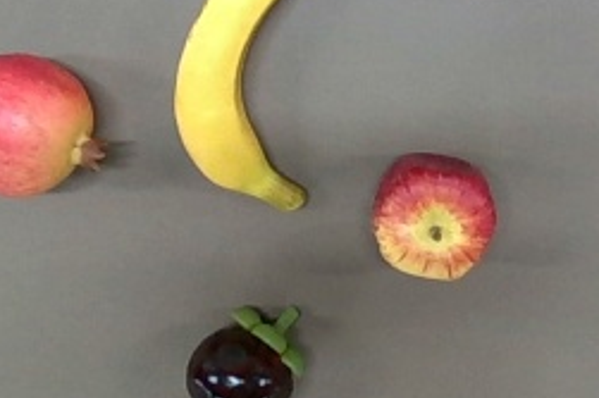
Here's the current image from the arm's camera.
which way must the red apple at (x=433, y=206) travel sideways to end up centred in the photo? left
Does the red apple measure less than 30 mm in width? no
